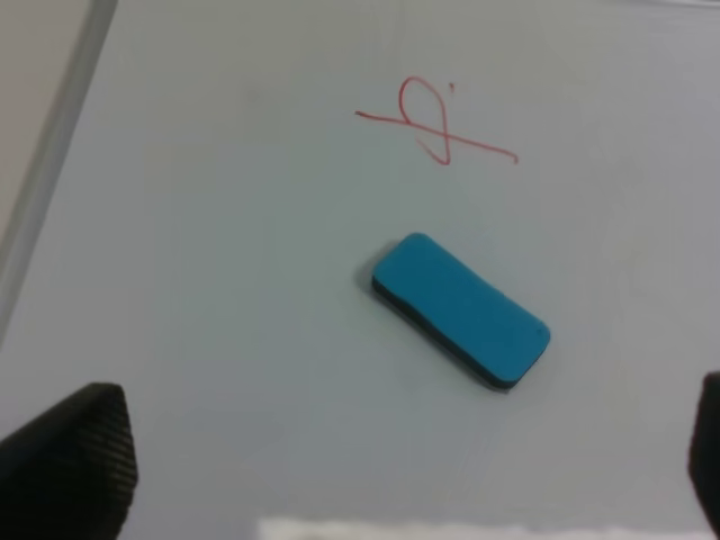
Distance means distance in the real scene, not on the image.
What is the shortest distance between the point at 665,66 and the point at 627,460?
30.4 centimetres

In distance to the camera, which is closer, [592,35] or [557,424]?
[557,424]

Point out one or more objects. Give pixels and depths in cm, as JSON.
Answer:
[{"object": "eraser", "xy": [461, 312], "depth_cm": 40.6}, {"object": "scribble", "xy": [433, 123], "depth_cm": 48.3}]

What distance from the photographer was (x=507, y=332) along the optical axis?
403 mm

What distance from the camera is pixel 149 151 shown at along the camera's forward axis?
1.487 ft

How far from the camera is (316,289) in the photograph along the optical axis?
42.4 cm

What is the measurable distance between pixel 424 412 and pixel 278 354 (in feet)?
0.301

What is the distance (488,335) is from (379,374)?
0.068 metres

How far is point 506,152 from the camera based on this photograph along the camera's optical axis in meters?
0.479

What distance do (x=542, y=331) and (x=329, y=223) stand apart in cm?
14.9

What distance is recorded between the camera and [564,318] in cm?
43.0

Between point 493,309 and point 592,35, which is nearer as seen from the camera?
point 493,309

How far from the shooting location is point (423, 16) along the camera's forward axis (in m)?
0.526

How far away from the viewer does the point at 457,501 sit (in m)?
0.377

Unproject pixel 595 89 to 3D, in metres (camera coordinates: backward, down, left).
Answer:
(-0.510, -0.130, -0.175)

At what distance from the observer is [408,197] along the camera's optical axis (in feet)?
1.498

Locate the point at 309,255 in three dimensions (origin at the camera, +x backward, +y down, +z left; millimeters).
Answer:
(-432, -6, 31)
